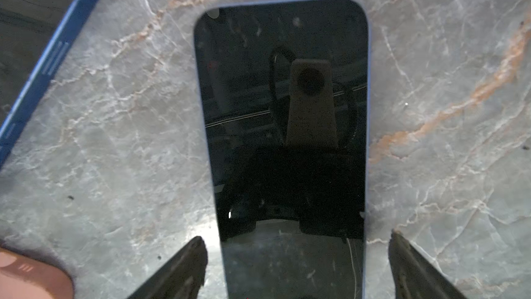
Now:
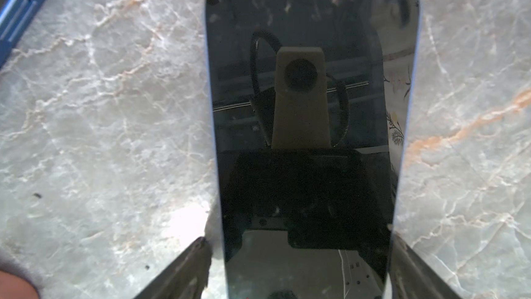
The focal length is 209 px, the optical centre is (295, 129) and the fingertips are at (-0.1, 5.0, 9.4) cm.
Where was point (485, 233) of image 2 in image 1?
[459, 219]
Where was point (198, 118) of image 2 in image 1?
[195, 126]
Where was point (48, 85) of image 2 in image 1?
[78, 107]
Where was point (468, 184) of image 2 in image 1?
[437, 174]
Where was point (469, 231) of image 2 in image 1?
[444, 218]
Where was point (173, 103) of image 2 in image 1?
[175, 115]
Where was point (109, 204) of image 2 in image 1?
[126, 203]
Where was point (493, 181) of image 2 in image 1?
[461, 170]
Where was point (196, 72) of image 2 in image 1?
[192, 89]
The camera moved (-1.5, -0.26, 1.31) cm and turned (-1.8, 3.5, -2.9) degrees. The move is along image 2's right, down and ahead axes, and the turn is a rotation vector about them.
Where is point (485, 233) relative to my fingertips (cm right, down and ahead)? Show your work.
Match in image 1: (459, 219)
Lens distortion: small
Without the rotation = (459, 219) rotated by (1.8, -3.5, 2.9) degrees = (433, 215)
Parallax in x = 433 − 485 = -52 px
Pixels from centre = 433 − 295 = 138 px
Depth = (focal length × move right − pixels from centre × move ahead) / parallax = (209 × (-1.5) − 138 × 1.31) / (-52) = (-313.5 − 180.78) / (-52) = -494.28 / (-52) = 9.5 cm
Right of the camera ≈ 8.7 cm
Down from the camera ≈ 4.4 cm
Offset = (right, down, depth) − fingertips = (8.7, 4.4, 9.5) − (-0.1, 5.0, 9.4) = (8.8, -0.6, 0.1) cm
Between the fingers? no
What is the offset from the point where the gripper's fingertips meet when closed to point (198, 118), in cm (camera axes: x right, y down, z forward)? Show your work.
Match in image 1: (195, 126)
Lens distortion: small
Without the rotation = (195, 126) rotated by (1.8, -3.5, 2.9) degrees = (179, 114)
Parallax in x = 179 − 198 = -19 px
Pixels from centre = 179 − 295 = -116 px
Depth = (focal length × move right − pixels from centre × move ahead) / parallax = (209 × (-1.5) − (-116) × 1.31) / (-19) = (-313.5 − (-151.96)) / (-19) = -161.54 / (-19) = 8.5 cm
Right of the camera = (x − centre x) × depth / focal length = (198 − 295) × 8.5 / 209 = -3.9 cm
Down from the camera = (y − centre y) × depth / focal length = (118 − 129) × 8.5 / 209 = -0.4 cm
Offset = (right, down, depth) − fingertips = (-3.9, -0.4, 8.5) − (-0.1, 5.0, 9.4) = (-3.8, -5.4, -0.9) cm
Between the fingers? no
